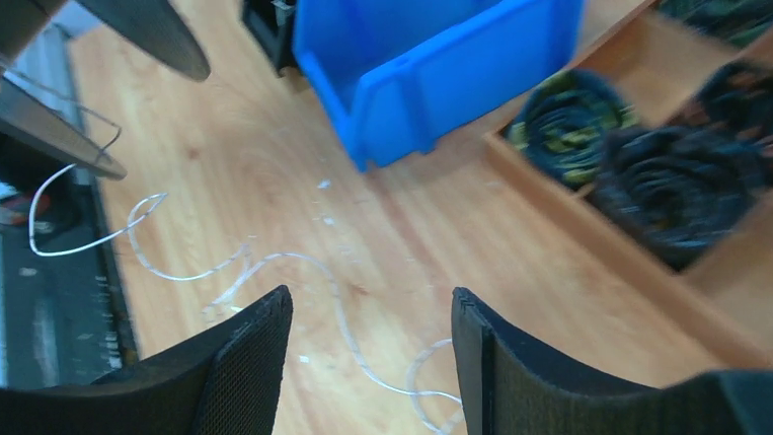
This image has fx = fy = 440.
After flipping this image so top swaps with bottom, is the wooden divided tray at (742, 299) on the left or right?
right

With 12 o'clock as straight ahead, which is closer to the direction of the wooden divided tray at (742, 299) for a viewer in front of the camera looking back at it: 3 o'clock or 9 o'clock?
9 o'clock

